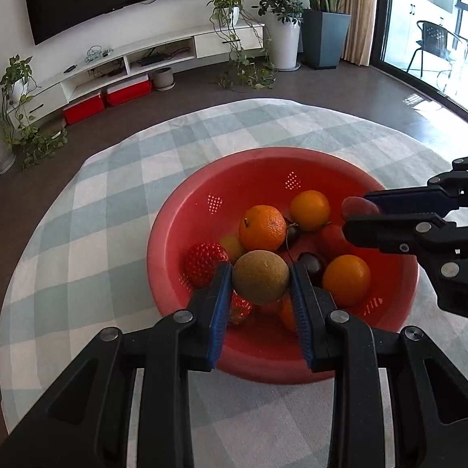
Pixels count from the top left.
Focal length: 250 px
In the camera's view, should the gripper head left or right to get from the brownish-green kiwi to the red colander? left
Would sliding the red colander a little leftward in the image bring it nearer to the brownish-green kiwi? no
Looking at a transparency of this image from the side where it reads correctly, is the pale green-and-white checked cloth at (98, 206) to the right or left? left
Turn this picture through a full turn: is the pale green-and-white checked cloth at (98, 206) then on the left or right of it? left
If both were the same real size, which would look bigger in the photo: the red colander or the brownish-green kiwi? the brownish-green kiwi
